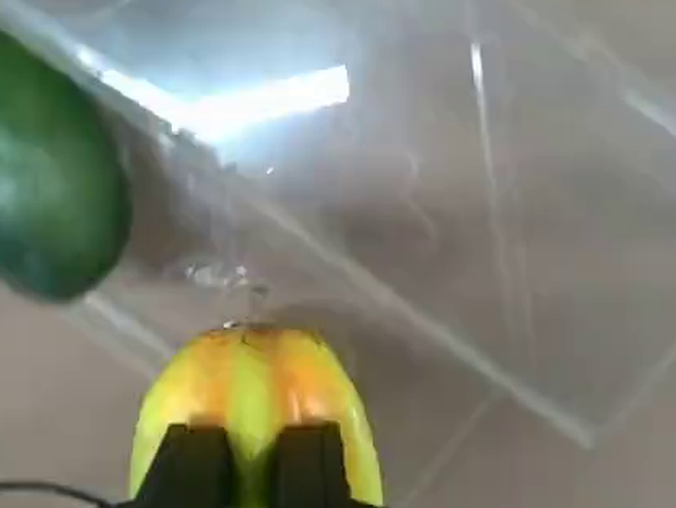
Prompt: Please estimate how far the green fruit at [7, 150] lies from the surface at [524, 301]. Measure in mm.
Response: 192mm

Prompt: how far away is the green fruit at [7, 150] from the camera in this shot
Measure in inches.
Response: 6.2in

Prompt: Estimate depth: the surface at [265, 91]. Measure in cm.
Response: 23.8cm

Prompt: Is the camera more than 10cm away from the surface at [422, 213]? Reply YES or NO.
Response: YES

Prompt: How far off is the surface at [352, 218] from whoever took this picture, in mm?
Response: 247mm

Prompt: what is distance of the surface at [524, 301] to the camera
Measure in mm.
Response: 254mm

